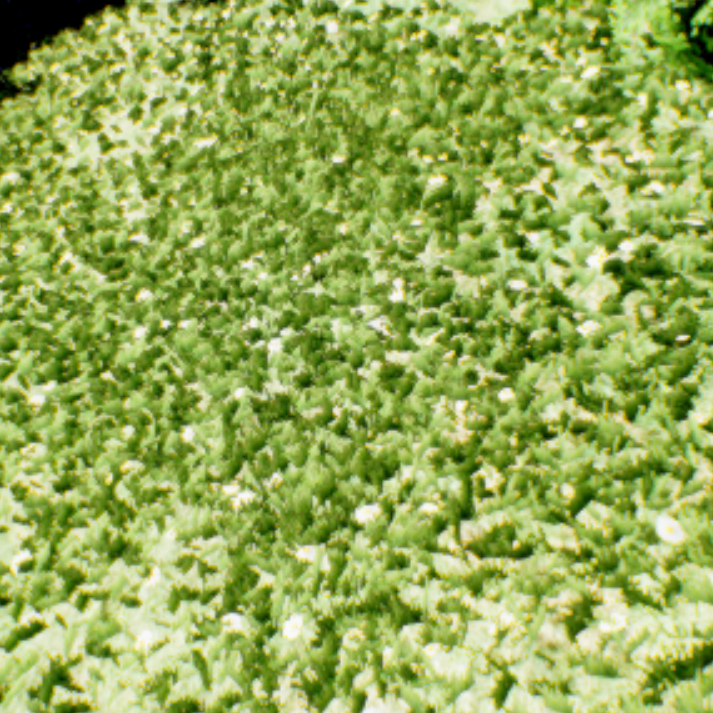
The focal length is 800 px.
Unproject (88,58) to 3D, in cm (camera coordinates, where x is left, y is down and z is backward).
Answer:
(238, -264, -677)

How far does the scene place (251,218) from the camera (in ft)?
13.4

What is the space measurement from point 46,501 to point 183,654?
935mm

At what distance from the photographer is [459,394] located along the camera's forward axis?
282 centimetres

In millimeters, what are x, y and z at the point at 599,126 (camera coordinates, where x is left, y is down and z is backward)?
(-1122, -1089, -3838)

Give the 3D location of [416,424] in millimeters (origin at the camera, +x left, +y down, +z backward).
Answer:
(-193, 225, -2775)

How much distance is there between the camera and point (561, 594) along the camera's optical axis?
221 cm

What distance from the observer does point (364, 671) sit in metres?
2.23

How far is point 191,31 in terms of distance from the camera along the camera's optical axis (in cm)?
649

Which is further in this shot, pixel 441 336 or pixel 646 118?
pixel 646 118

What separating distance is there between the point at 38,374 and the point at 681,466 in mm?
2721

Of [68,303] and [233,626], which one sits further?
[68,303]

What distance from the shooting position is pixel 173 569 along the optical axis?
269 cm

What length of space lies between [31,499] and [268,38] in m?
4.09

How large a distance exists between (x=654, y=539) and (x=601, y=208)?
1611mm

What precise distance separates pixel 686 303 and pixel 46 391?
2.65 metres

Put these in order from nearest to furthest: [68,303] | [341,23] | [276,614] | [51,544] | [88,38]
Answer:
[276,614] < [51,544] < [68,303] < [341,23] < [88,38]

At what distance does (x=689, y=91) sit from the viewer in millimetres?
3788

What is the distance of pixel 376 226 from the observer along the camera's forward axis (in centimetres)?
382

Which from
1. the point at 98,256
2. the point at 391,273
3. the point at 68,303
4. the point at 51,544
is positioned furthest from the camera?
the point at 98,256

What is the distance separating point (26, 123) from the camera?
5.98 metres

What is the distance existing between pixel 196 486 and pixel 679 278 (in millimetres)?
1843

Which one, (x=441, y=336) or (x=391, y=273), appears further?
(x=391, y=273)
